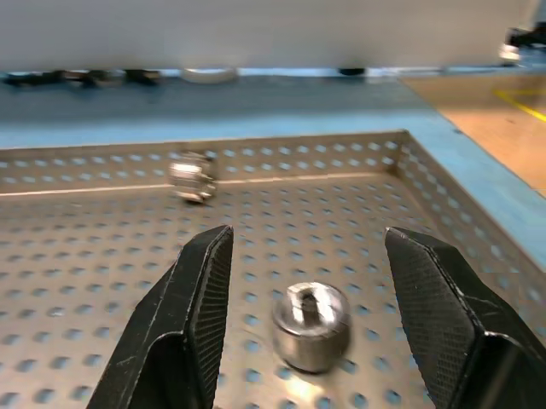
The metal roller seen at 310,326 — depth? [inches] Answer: ~5.6 inches
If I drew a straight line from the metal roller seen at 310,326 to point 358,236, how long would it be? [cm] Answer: ~9.2 centimetres
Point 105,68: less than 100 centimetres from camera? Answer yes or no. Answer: yes
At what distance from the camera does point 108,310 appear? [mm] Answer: ~172 millimetres
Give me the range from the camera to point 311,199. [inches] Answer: ~10.0 inches
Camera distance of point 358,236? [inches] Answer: ~8.6 inches
